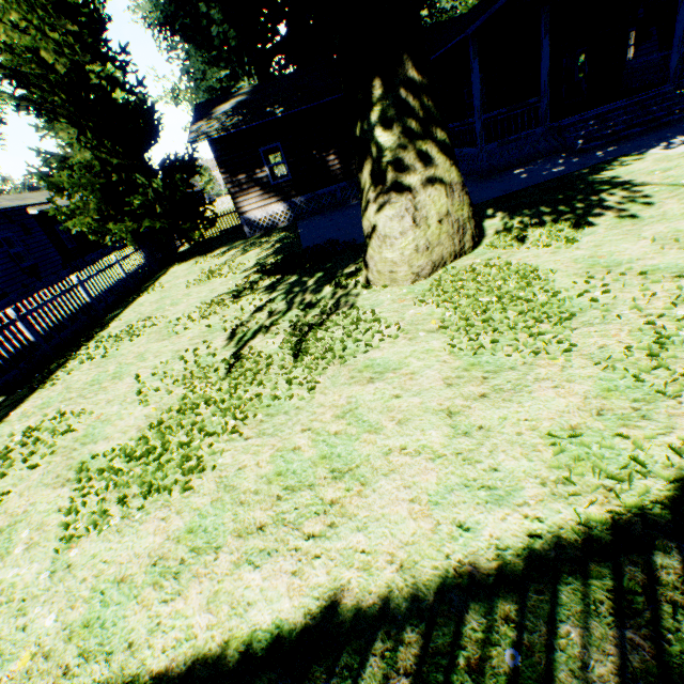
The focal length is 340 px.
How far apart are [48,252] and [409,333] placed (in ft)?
73.6

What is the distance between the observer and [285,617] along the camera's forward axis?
90.2 inches

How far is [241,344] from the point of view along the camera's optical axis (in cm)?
633

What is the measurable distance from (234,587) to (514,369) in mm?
3284

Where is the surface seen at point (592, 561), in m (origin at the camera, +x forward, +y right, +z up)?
(2.07, 1.52, -1.33)

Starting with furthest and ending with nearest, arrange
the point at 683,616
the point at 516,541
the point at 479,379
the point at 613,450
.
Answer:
the point at 479,379
the point at 613,450
the point at 516,541
the point at 683,616

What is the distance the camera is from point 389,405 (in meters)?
3.77

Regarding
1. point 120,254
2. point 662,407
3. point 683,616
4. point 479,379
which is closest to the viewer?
point 683,616

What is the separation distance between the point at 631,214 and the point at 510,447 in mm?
6122

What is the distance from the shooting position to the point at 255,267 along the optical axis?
11312 mm

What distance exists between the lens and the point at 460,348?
13.9 feet

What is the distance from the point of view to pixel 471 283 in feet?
18.9

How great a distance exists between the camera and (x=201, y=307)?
906cm

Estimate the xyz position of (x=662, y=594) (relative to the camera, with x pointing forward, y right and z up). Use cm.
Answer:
(186, 174, -138)

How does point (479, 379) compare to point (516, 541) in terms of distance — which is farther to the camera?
point (479, 379)

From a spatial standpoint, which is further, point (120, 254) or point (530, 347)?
point (120, 254)

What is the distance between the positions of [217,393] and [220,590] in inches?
109

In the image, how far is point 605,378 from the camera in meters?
3.23

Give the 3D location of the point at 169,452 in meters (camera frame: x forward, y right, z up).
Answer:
(4.18, -2.11, -1.35)

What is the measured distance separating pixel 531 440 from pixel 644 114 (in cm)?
1600

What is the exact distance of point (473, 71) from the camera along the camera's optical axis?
11.5m

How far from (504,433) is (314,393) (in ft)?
7.32

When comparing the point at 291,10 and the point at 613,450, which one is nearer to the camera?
the point at 613,450
